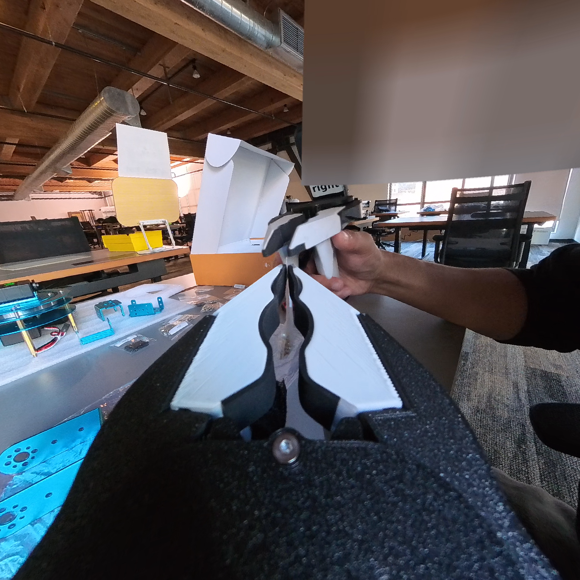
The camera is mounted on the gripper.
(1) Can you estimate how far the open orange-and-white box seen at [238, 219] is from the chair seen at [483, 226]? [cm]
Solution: 195.8 centimeters
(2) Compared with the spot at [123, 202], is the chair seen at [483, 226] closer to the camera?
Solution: no
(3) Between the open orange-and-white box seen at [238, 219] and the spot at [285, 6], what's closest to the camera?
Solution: the open orange-and-white box seen at [238, 219]
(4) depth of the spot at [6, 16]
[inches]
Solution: 118.5 inches
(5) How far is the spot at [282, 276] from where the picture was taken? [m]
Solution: 0.125 meters
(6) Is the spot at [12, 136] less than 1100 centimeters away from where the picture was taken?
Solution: yes
